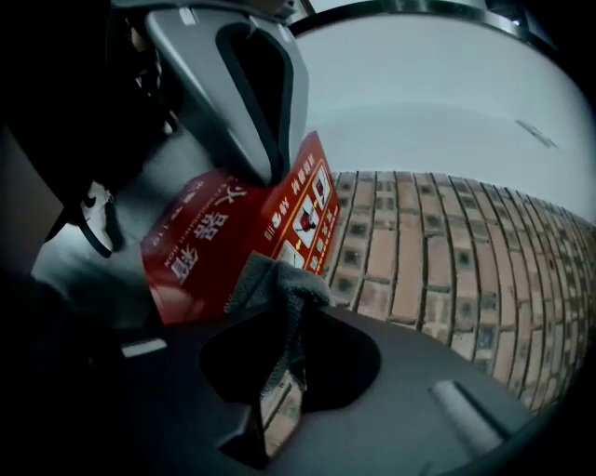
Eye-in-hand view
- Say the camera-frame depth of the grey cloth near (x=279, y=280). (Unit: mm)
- Approx. 109 millimeters.
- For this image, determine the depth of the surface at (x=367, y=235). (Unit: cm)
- Approx. 29.9 centimeters.
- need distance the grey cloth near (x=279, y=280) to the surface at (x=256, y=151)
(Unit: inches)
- Approx. 3.6 inches.
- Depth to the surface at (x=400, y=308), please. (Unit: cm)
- Approx. 19.5 centimeters.
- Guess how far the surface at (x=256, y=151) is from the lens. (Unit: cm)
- Approx. 5.5 centimeters.
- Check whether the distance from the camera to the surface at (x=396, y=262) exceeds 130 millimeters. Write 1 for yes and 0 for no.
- 1
